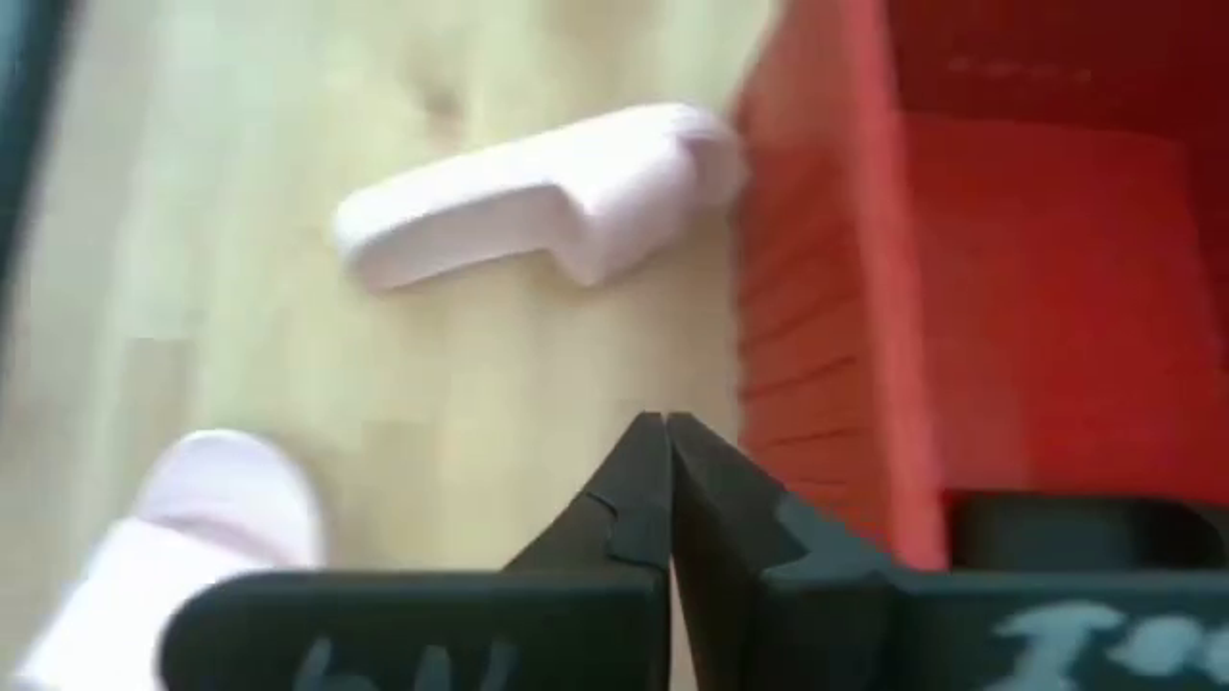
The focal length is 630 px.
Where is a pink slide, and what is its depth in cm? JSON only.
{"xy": [590, 190], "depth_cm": 33.2}
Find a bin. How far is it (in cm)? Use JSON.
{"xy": [984, 275], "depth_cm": 47.6}
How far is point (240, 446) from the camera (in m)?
0.333
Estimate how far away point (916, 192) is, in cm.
47.9
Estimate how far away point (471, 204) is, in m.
0.334
